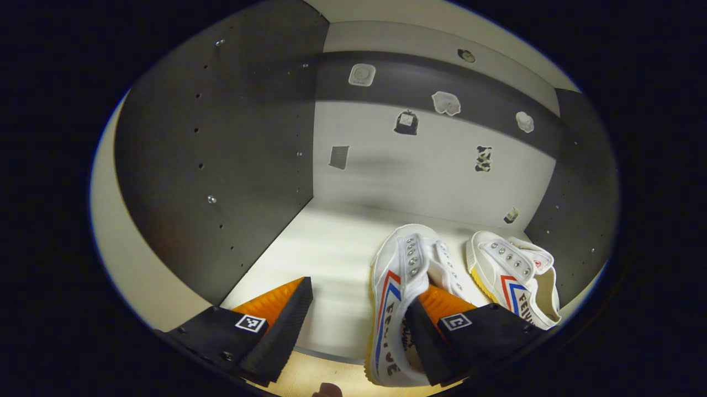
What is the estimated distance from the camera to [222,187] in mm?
117

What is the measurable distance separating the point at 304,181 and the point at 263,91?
0.557 ft

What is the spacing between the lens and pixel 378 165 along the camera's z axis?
0.27 m

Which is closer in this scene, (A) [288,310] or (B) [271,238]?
(A) [288,310]

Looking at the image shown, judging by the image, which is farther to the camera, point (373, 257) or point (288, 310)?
point (373, 257)

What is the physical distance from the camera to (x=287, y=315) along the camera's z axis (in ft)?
0.27

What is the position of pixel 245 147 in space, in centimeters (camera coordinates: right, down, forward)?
(-9.6, -5.6, 13.1)

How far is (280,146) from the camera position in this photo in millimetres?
185

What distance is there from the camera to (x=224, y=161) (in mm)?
112

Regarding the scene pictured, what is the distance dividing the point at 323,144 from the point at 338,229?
0.487ft

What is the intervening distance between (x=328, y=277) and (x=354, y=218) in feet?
0.42

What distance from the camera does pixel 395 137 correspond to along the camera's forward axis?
0.24 meters

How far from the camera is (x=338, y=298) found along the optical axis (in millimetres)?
142

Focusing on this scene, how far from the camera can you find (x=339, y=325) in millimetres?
115

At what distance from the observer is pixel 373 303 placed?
0.14 metres

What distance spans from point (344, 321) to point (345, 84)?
0.32 metres

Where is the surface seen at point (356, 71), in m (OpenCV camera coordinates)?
(0.006, -0.208, 0.182)

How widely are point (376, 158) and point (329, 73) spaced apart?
16.9cm

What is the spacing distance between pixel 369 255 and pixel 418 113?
0.743 ft

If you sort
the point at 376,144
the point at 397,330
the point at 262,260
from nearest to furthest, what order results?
the point at 397,330 < the point at 262,260 < the point at 376,144

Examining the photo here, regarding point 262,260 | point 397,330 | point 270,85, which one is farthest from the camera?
point 262,260

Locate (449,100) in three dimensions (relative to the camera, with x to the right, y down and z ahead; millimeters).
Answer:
(140, -166, 185)

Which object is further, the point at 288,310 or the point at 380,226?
the point at 380,226
